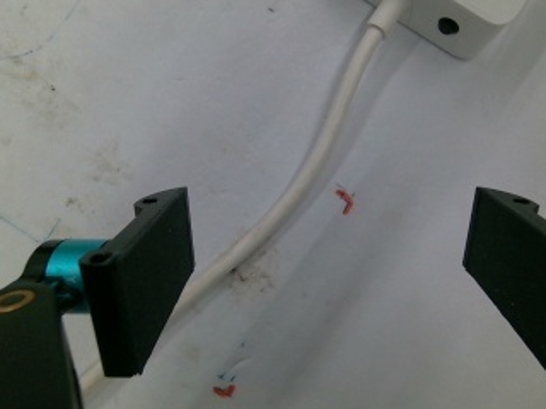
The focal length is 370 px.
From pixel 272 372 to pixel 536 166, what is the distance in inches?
5.85

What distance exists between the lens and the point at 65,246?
0.280 feet

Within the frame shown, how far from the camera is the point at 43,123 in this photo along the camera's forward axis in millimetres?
172

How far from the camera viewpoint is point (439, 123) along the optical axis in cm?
16.1

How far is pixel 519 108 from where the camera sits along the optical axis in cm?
15.9

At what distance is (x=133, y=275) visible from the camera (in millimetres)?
77

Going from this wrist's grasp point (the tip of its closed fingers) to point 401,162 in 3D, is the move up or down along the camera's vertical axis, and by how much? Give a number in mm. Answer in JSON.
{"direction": "up", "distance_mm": 26}

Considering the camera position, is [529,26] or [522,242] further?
[529,26]

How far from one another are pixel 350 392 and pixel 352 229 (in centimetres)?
7.1

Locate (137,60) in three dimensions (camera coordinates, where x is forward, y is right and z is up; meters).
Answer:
(0.171, -0.061, 0.065)

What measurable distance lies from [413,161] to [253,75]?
0.267ft

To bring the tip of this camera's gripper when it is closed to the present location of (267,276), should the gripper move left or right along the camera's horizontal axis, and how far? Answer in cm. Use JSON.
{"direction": "left", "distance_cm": 1.9}

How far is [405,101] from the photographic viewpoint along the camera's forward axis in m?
0.163

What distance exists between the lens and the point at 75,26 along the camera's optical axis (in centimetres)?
17.4

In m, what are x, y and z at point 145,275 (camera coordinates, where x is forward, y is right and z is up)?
(0.082, -0.028, -0.015)

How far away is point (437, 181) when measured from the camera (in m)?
0.160

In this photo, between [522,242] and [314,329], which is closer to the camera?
[522,242]

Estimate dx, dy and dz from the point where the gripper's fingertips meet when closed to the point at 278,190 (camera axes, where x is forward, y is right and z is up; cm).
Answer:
(5.1, -1.4, 1.4)

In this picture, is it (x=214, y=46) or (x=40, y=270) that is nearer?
(x=40, y=270)

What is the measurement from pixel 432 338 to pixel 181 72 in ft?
0.532

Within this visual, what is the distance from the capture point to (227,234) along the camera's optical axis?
164mm

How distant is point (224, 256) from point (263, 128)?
5.9cm

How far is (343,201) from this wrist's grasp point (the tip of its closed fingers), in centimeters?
5.2

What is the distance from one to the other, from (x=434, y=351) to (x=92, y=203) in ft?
0.535

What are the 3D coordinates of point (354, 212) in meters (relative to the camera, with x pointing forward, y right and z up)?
(0.161, 0.036, -0.003)
